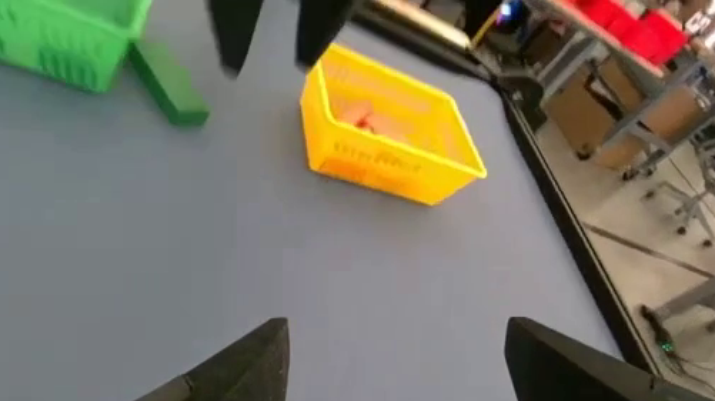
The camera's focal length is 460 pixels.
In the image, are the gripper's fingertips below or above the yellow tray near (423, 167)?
In the image, the gripper's fingertips are below the yellow tray near (423, 167).
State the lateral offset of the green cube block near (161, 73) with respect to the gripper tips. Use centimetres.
Close to 14.3 cm to the left.
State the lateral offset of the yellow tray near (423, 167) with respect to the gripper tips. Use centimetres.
Close to 4.5 cm to the right.
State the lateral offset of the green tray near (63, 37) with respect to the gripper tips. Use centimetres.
Close to 17.6 cm to the left.
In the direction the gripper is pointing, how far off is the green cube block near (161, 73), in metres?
Around 0.248 m forward.
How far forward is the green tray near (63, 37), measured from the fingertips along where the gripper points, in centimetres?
Close to 19.5 cm.
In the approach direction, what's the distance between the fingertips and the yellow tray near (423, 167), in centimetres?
Around 26.8 cm to go.
